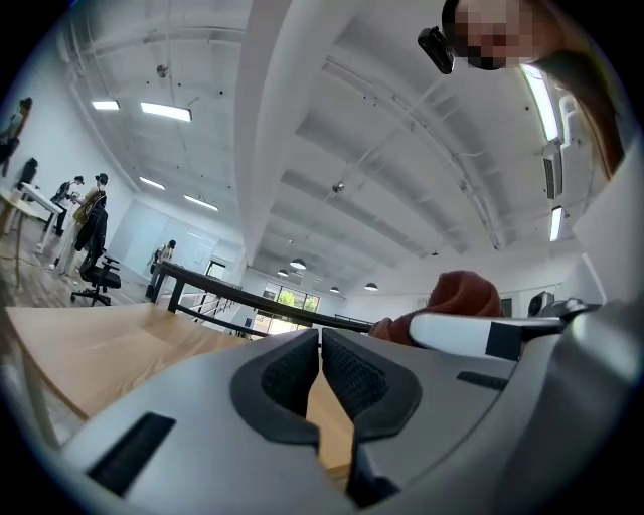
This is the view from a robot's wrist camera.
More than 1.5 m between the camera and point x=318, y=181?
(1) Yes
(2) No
1
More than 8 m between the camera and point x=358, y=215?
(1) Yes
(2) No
2
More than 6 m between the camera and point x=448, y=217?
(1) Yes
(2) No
2
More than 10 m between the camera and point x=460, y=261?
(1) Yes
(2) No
2
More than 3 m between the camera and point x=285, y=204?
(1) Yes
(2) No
1
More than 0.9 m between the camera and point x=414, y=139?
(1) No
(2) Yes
2
